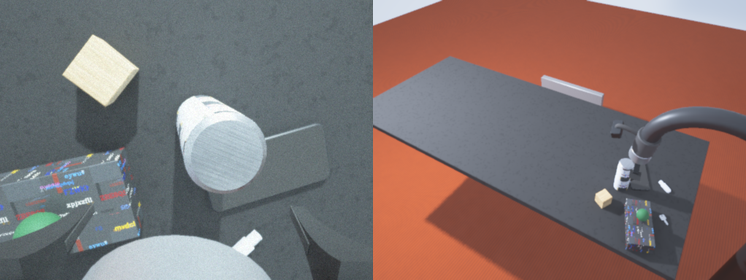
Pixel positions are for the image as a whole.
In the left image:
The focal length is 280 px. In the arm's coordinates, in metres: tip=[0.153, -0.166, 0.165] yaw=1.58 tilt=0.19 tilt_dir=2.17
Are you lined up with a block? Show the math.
Block: at (100, 71)
Spot straight below the gripper: (178, 141)
Offset right in the image ≈ -0.065 m
Offset up in the image ≈ 0.074 m
Image right, in the arm's axes = (cos(yaw), sin(yaw)) = (cos(1.58), sin(1.58)) = (-0.009, 1.000)
Image up, in the arm's axes = (-sin(yaw), cos(yaw)) = (-1.000, -0.009)
Move = offset right × image right + offset up × image up = -0.065 × (-0.009, 1.000) + 0.074 × (-1.000, -0.009) = (-0.073, -0.066) m
Goal = tip + move = (0.153, -0.166) + (-0.073, -0.066) = (0.080, -0.232) m
Length of the move = √((-0.073)² + (-0.066)²) = 0.098 m
Lined up (within 0.02 m)? 0.098 ≥ 0.02, so no
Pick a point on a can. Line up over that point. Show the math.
Can: at (219, 145)
Spot straight below the gripper: (178, 141)
Offset right in the image ≈ 0.018 m
Offset up in the image ≈ 0.030 m
Image right, in the arm's axes = (cos(yaw), sin(yaw)) = (cos(1.58), sin(1.58)) = (-0.009, 1.000)
Image up, in the arm's axes = (-sin(yaw), cos(yaw)) = (-1.000, -0.009)
Move = offset right × image right + offset up × image up = 0.018 × (-0.009, 1.000) + 0.030 × (-1.000, -0.009) = (-0.030, 0.018) m
Goal = tip + move = (0.153, -0.166) + (-0.030, 0.018) = (0.123, -0.148) m
Length of the move = √((-0.030)² + 0.018²) = 0.035 m
Lined up before the move (within 0.02 m)? 0.035 ≥ 0.02, so no
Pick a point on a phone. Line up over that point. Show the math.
Phone: at (283, 167)
Spot straight below the gripper: (178, 141)
Offset right in the image ≈ 0.118 m
Offset up in the image ≈ -0.032 m
Image right, in the arm's axes = (cos(yaw), sin(yaw)) = (cos(1.58), sin(1.58)) = (-0.009, 1.000)
Image up, in the arm's axes = (-sin(yaw), cos(yaw)) = (-1.000, -0.009)
Move = offset right × image right + offset up × image up = 0.118 × (-0.009, 1.000) + (-0.032) × (-1.000, -0.009) = (0.031, 0.118) m
Goal = tip + move = (0.153, -0.166) + (0.031, 0.118) = (0.184, -0.048) m
Length of the move = √(0.031² + 0.118²) = 0.122 m
Lined up before the move (within 0.02 m)? 0.122 ≥ 0.02, so no
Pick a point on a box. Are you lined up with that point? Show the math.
Box: at (58, 195)
Spot straight below the gripper: (178, 141)
Offset right in the image ≈ -0.110 m
Offset up in the image ≈ -0.035 m
Image right, in the arm's axes = (cos(yaw), sin(yaw)) = (cos(1.58), sin(1.58)) = (-0.009, 1.000)
Image up, in the arm's axes = (-sin(yaw), cos(yaw)) = (-1.000, -0.009)
Move = offset right × image right + offset up × image up = -0.110 × (-0.009, 1.000) + (-0.035) × (-1.000, -0.009) = (0.036, -0.110) m
Goal = tip + move = (0.153, -0.166) + (0.036, -0.110) = (0.189, -0.276) m
Length of the move = √(0.036² + (-0.110)²) = 0.116 m
Lined up (within 0.02 m)? 0.116 ≥ 0.02, so no
